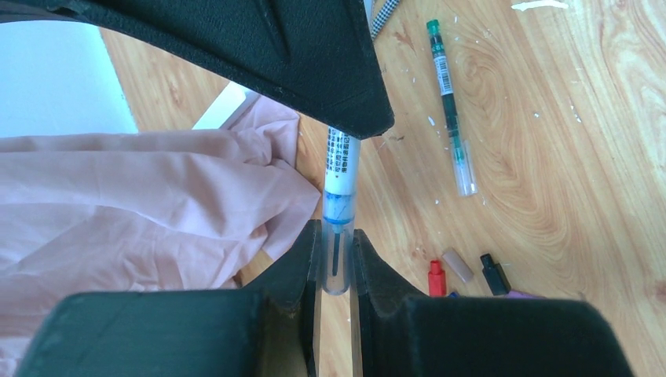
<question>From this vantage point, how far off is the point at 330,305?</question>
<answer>16.0in.</answer>
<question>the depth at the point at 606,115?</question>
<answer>8.6in.</answer>
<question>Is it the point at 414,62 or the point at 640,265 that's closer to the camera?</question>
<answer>The point at 640,265.</answer>
